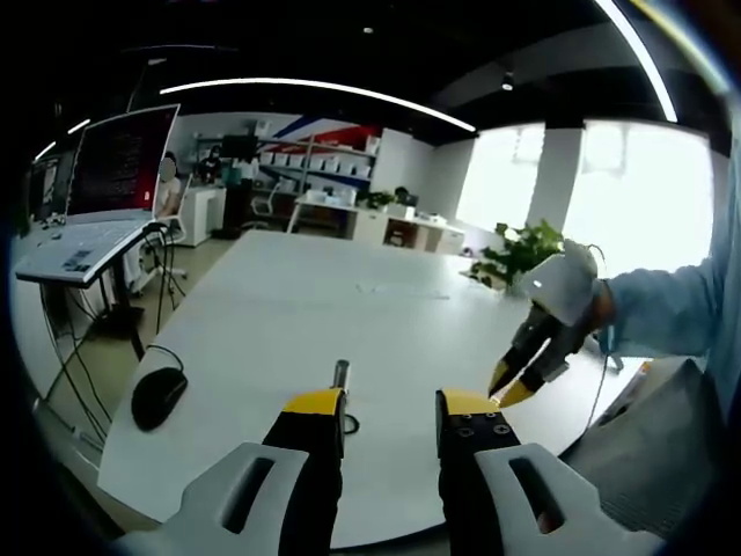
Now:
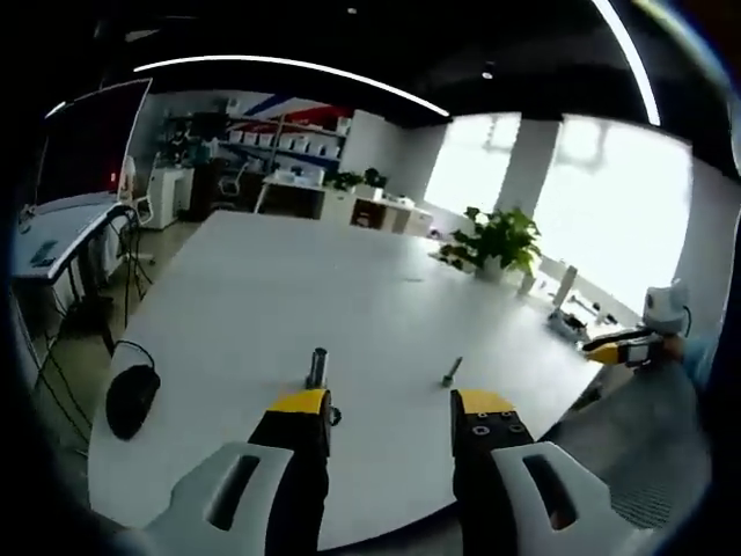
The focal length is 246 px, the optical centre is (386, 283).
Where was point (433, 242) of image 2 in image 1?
[465, 260]
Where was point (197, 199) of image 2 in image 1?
[230, 218]
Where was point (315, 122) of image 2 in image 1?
[344, 142]
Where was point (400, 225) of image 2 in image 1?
[432, 243]
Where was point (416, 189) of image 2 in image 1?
[447, 207]
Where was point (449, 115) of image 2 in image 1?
[475, 130]
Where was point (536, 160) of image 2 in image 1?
[563, 170]
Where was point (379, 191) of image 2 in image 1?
[411, 210]
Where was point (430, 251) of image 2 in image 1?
[461, 269]
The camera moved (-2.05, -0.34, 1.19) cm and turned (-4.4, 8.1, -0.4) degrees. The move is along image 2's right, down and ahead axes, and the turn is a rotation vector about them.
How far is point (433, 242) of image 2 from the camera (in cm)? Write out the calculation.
Same point in image 1: (465, 260)
Lens distortion: small
Without the rotation = (465, 260) rotated by (4.4, -8.1, 0.4) degrees = (429, 242)
Parallax in x = 429 - 433 = -4 px, too small to triangulate
Estimated depth ≈ 142.8 cm
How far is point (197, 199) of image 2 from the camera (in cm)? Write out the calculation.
Same point in image 1: (230, 218)
Lens distortion: too large to triangulate
Estimated depth ≈ 286.0 cm
